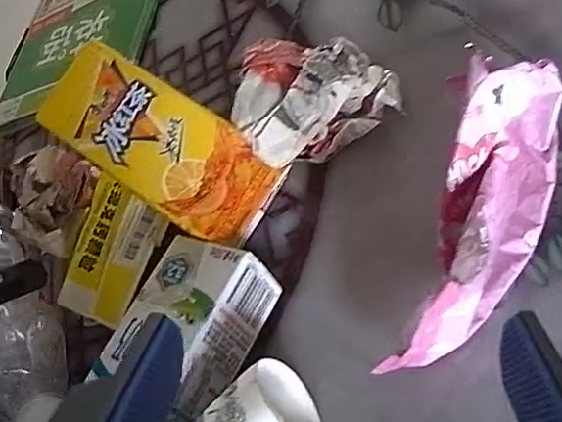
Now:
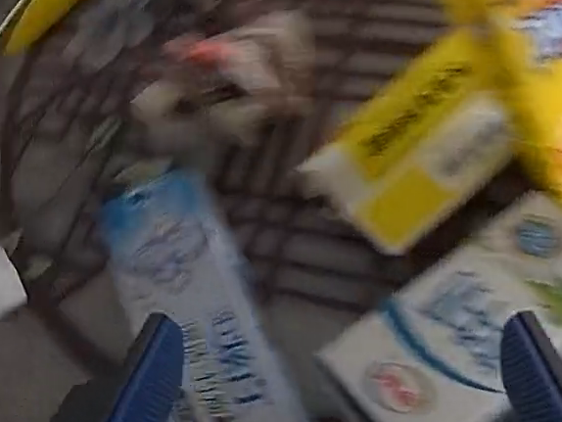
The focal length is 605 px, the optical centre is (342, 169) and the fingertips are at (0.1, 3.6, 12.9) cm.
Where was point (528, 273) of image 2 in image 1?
[171, 299]
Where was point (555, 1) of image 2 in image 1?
[117, 106]
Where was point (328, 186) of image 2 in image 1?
[71, 307]
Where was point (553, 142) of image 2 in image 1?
[162, 200]
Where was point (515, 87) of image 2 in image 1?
[117, 181]
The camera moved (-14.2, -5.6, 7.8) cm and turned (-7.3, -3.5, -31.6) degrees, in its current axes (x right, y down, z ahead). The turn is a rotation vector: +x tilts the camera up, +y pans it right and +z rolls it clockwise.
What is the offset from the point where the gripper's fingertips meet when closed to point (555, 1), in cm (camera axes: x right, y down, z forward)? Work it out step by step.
Same point in image 1: (117, 106)
Lens distortion: too large to triangulate
Depth ≈ 21.6 cm
Right of the camera ≈ 8.2 cm
Down from the camera ≈ -6.4 cm
From the fingertips = (right, down, depth) - fingertips = (8.2, -6.4, 21.6) - (0.1, 3.6, 12.9) = (8.1, -10.0, 8.7) cm
Between the fingers? no
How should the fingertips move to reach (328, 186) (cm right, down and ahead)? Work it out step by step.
Same point in image 1: (71, 307)
Lens distortion: too large to triangulate
Depth ≈ 25.7 cm
Right of the camera = (x - centre x) × depth / focal length = (328 - 342) × 25.7 / 605 = -0.6 cm
Down from the camera = (y - centre y) × depth / focal length = (186 - 169) × 25.7 / 605 = 0.7 cm
From the fingertips = (right, down, depth) - fingertips = (-0.6, 0.7, 25.7) - (0.1, 3.6, 12.9) = (-0.7, -2.9, 12.8) cm
Between the fingers? no
